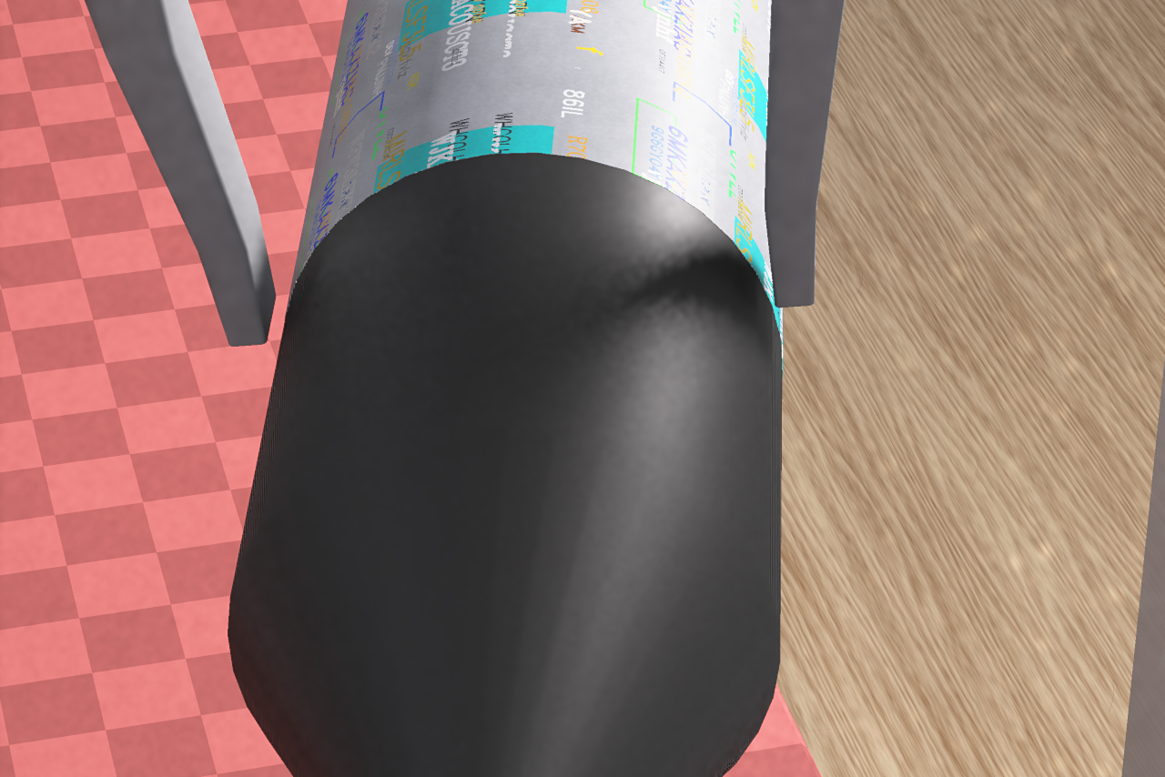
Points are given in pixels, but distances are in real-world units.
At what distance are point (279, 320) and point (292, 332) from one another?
51.6 centimetres

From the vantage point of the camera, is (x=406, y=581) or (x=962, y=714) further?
(x=962, y=714)

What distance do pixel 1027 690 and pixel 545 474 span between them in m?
1.706

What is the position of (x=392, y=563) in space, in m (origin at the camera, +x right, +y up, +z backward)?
(-0.028, -0.026, -0.554)

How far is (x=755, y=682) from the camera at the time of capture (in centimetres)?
57.8

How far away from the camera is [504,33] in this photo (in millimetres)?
656

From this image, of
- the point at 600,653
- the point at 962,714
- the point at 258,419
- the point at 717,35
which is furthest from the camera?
the point at 962,714

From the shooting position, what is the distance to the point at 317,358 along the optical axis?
59.9 cm

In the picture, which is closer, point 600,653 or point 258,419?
point 600,653

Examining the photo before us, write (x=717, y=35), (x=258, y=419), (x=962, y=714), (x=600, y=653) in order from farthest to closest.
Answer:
(x=962, y=714) > (x=258, y=419) > (x=717, y=35) > (x=600, y=653)

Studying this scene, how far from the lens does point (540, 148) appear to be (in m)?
0.624

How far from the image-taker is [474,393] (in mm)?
567

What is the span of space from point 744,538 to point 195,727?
1.381ft

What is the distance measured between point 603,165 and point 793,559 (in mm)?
1733

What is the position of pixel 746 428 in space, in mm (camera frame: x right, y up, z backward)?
(27, -7, -596)

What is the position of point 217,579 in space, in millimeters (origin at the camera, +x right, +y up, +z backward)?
(-101, -53, -1024)

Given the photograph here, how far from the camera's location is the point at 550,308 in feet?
1.923

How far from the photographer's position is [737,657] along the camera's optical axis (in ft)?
1.872

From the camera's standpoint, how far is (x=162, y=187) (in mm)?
1204

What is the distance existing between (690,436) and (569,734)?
5.8 centimetres

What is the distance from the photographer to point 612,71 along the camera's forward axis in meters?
0.648

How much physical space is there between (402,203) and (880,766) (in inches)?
62.43
